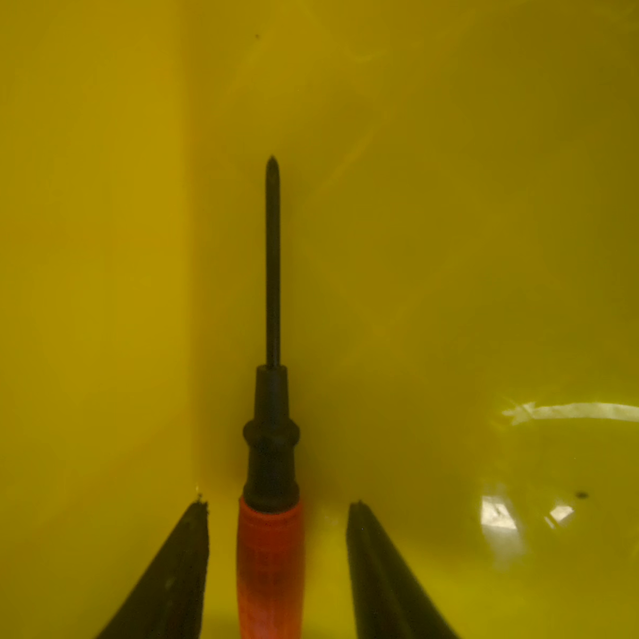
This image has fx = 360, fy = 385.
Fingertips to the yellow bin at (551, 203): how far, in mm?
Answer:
About 96 mm from the yellow bin at (551, 203).
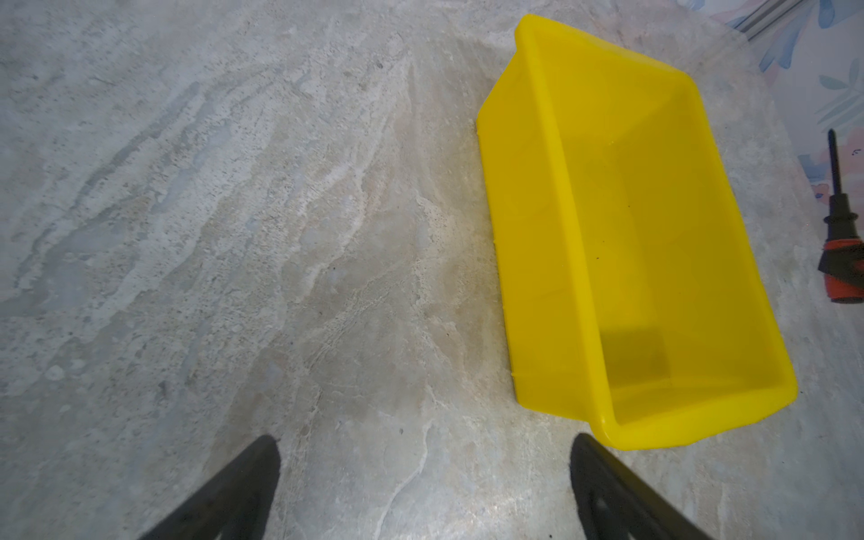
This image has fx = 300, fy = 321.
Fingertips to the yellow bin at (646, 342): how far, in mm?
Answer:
About 244 mm from the yellow bin at (646, 342).
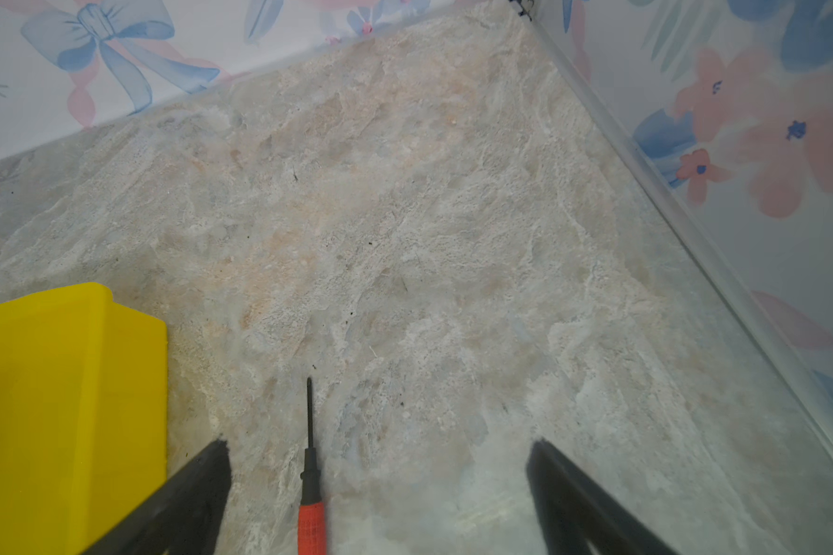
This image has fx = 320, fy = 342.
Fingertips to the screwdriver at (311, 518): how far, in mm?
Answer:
About 165 mm from the screwdriver at (311, 518).
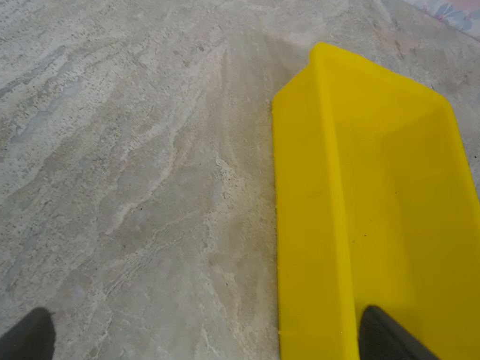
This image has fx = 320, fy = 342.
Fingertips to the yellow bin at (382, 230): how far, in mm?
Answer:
About 283 mm from the yellow bin at (382, 230).
